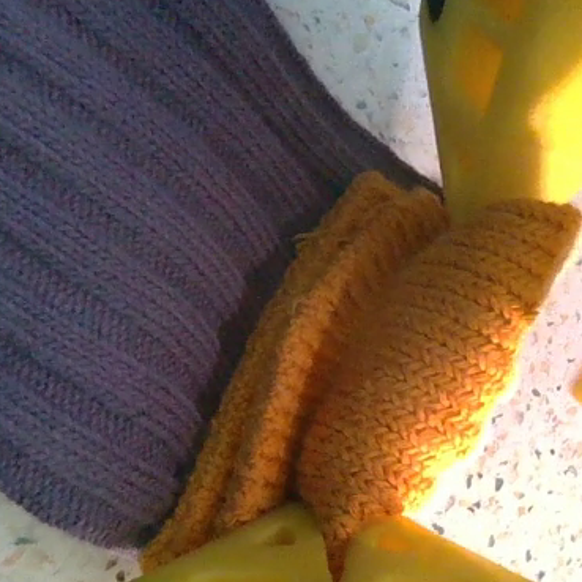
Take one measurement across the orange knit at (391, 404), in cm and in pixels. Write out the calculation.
Physical size ≈ 3.7 cm
Edges: (254, 336), (472, 445)
Size in the image = √((472 − 254)² + (445 − 336)²) = 244 px
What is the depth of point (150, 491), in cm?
9.0
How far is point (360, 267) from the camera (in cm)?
9.6
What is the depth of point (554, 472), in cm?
14.7
